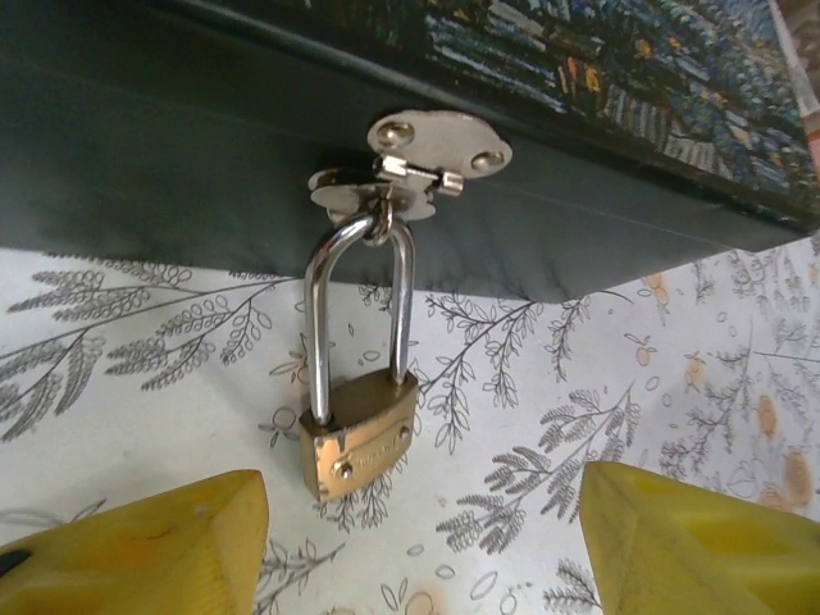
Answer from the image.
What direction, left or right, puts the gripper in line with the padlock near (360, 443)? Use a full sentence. In this image, the padlock near (360, 443) sits on the gripper's left.
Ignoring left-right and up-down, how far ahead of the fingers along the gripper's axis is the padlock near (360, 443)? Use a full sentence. Along where the gripper points, the separation between its tips and the padlock near (360, 443) is 1.9 cm.
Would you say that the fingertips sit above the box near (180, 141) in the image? No.
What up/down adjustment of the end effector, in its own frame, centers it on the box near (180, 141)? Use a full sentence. In the tool frame, the vertical correction needed to align with the box near (180, 141) is 6.2 cm up.
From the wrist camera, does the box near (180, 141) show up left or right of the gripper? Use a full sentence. Measured against the claw, the box near (180, 141) lies left.
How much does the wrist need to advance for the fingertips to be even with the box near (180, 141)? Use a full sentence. The approach depth from the fingertips to the box near (180, 141) is about 0.6 cm.
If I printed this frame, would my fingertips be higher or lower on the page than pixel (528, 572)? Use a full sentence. In the frame, the fingertips appear higher than pixel (528, 572).
